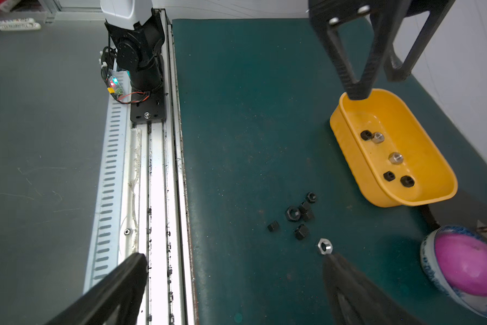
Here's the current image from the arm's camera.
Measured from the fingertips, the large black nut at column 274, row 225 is 25.8 cm away.
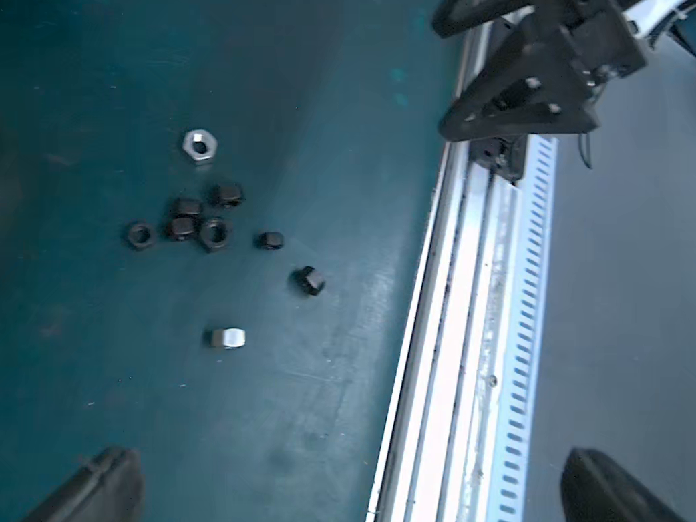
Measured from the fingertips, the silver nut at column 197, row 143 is 31.8 cm away.
